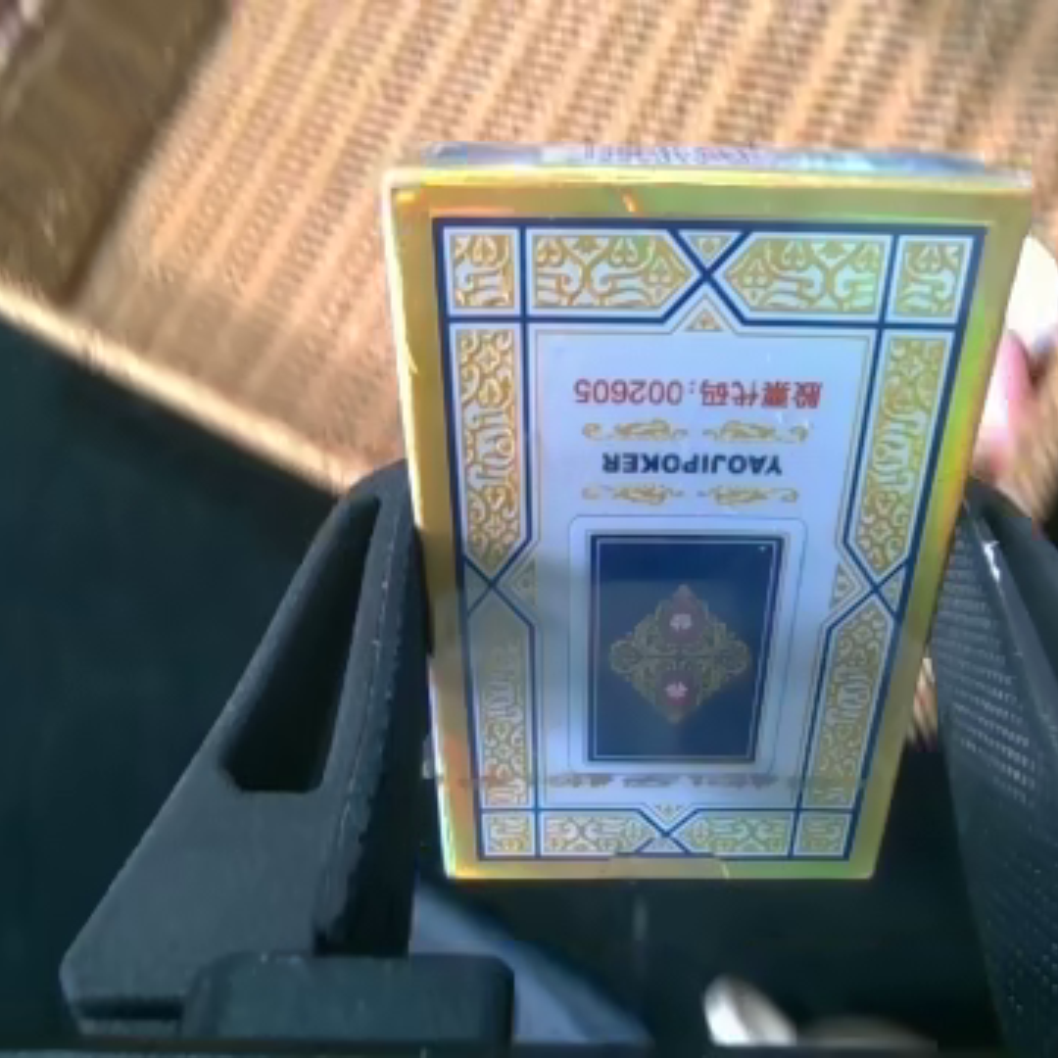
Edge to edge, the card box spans 6.6 centimeters.
